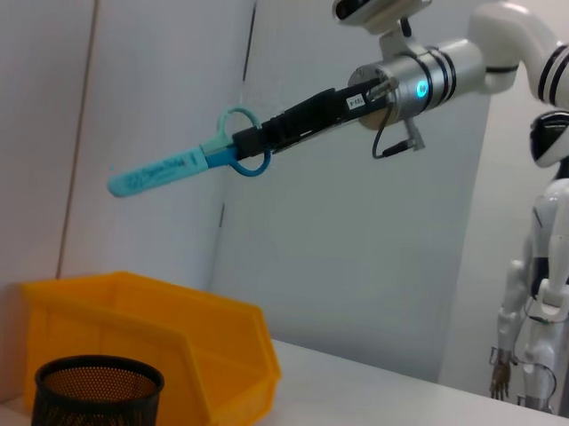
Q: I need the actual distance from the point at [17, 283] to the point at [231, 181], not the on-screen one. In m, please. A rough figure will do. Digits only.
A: 0.46
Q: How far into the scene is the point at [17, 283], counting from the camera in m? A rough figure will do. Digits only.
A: 0.51
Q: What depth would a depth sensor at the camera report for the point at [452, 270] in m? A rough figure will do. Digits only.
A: 0.82
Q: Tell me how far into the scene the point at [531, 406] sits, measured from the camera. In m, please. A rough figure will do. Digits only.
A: 1.63
